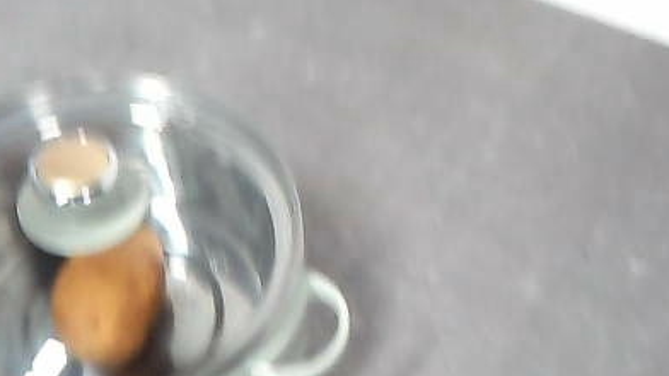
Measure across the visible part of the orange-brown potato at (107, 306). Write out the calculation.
True size ≈ 7.0 cm
Edges: (55, 329), (162, 284)
Size in the image = √((162 - 55)² + (329 - 284)²) = 116 px
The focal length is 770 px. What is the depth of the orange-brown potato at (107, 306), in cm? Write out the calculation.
Depth = focal length × true size / size in the image = 770 × 7.0 / 116 = 46.5 cm
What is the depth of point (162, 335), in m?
0.527
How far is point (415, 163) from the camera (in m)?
0.665
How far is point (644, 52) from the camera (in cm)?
74.4
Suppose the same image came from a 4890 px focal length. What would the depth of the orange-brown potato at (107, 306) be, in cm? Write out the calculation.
Depth = focal length × true size / size in the image = 4890 × 7.0 / 116 = 295.1 cm
